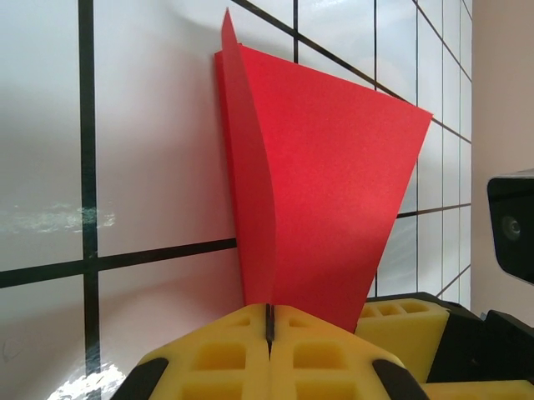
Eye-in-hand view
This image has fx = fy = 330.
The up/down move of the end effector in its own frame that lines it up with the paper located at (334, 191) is 0.9 inches up.
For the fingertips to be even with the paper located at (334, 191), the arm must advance 1.6 inches.
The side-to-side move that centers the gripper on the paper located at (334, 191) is 0.9 inches right.
